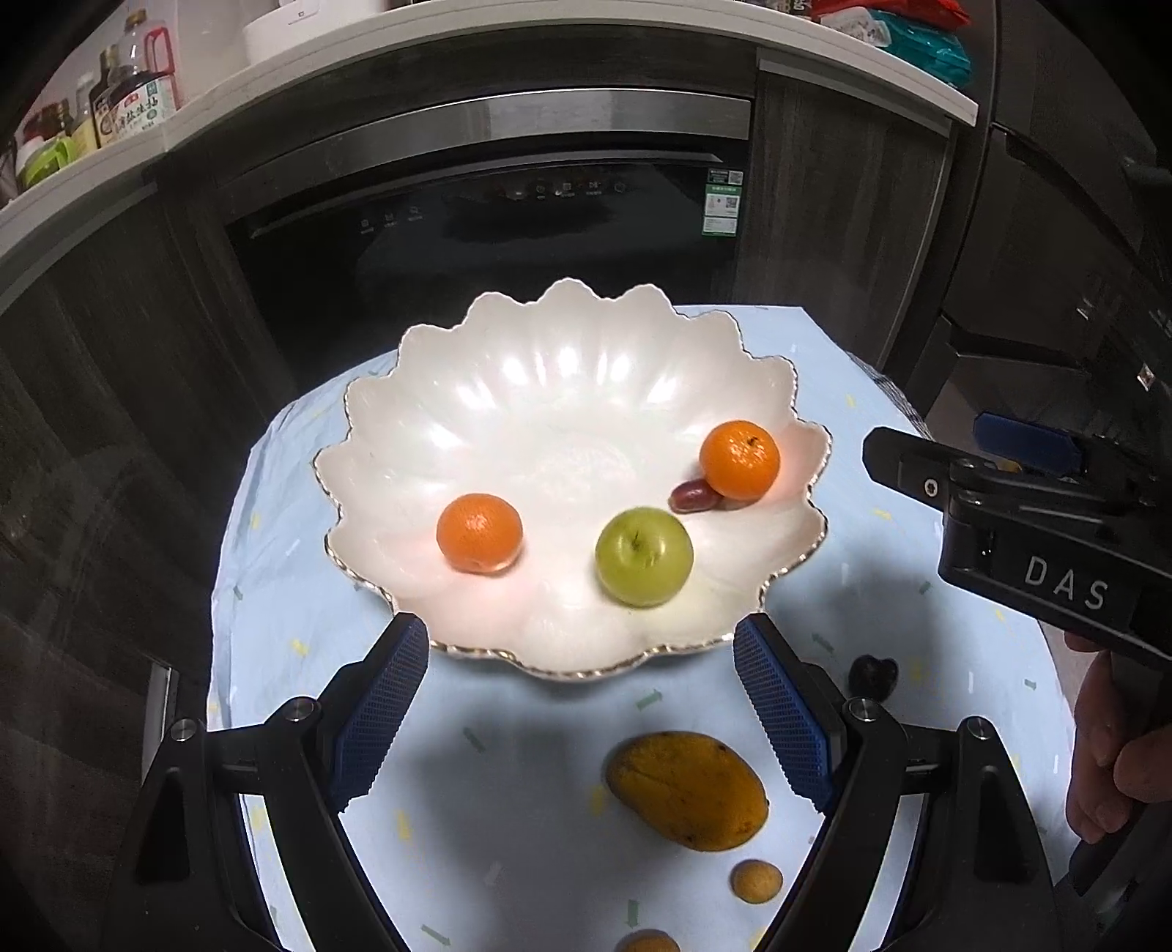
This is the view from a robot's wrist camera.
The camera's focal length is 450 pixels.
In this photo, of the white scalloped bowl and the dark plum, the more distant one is the white scalloped bowl.
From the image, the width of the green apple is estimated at 5 centimeters.
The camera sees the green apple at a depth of 21 centimeters.
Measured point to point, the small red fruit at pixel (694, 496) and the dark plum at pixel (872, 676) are 14 centimeters apart.
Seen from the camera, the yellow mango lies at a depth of 15 centimeters.
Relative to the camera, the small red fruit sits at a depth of 26 centimeters.
